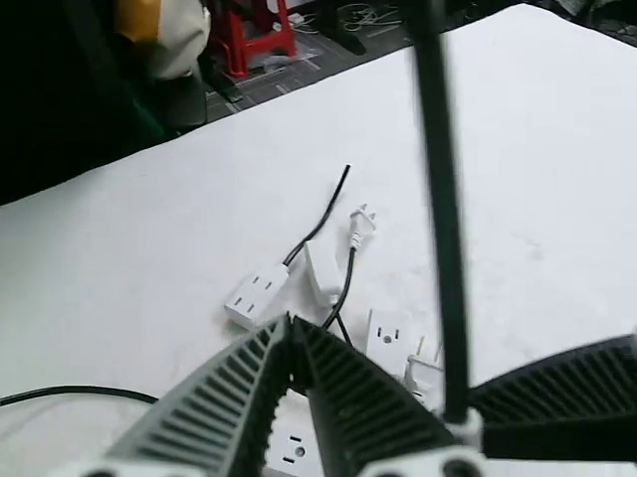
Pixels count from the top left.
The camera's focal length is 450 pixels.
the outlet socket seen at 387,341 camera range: 30.3 cm
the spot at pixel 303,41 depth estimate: 228.7 cm
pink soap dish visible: NO
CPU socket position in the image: no CPU socket in view
